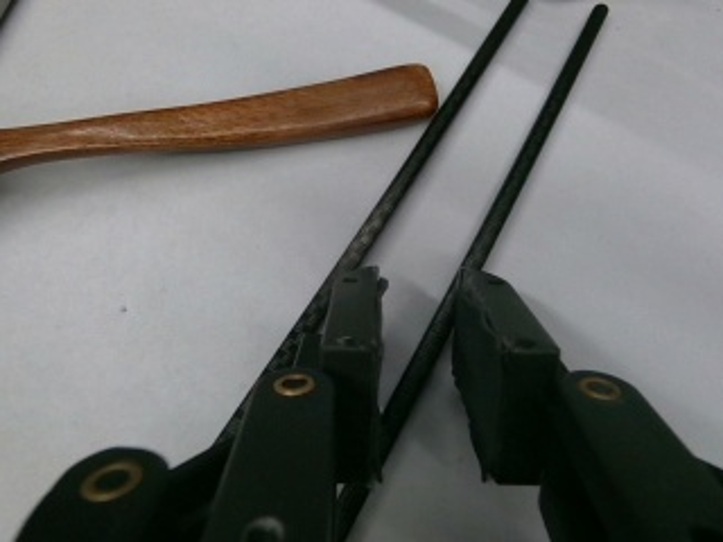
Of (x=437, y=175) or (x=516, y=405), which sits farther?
(x=437, y=175)

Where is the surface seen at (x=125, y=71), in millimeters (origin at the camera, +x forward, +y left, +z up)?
(132, 63, 54)

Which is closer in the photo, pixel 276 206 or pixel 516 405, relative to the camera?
pixel 516 405

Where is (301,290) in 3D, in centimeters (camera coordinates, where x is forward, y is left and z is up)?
(11.3, 1.4, -0.4)

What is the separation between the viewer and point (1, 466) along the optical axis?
10.2cm

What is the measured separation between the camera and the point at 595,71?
132 millimetres

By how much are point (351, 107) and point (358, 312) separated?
0.07m

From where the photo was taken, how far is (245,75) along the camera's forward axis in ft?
0.43

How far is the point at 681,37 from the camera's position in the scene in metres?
0.14

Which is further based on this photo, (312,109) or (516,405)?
(312,109)

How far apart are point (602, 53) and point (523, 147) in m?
0.04

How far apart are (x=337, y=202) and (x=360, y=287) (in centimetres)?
3.9

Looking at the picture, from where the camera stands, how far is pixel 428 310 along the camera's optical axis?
11.1 centimetres

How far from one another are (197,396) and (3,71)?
10.6 centimetres

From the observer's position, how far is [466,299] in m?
0.08

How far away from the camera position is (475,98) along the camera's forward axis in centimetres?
12.9

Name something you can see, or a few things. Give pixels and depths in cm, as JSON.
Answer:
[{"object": "bench", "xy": [678, 226], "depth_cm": 11.7}]

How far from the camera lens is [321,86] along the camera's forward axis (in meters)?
0.12
